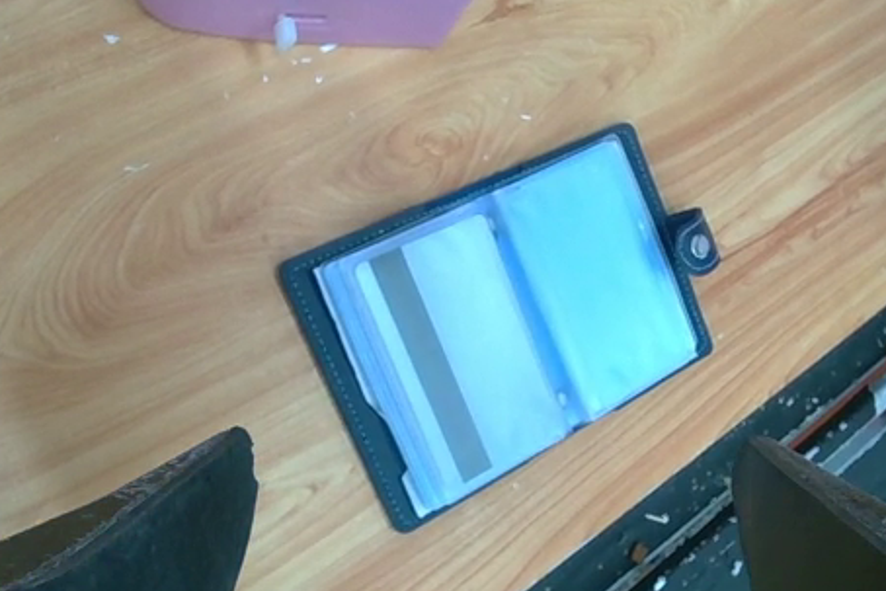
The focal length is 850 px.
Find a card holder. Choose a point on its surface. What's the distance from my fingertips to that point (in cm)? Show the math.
Where the fingertips would meet: at (493, 454), depth ≈ 14.9 cm
Card holder: at (500, 316), depth ≈ 30.9 cm
Ahead = object depth − fingertip depth = 30.9 − 14.9 = 16.0 cm
Right of the fingertips ≈ 0.1 cm
Down from the fingertips ≈ -3.2 cm
Straight-line distance = √(ahead² + right² + down²) = √(16.0² + 0.1² + (-3.2)²) = 16.3 cm
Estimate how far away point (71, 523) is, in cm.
10.0
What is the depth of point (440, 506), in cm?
29.8
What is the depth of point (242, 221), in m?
0.28
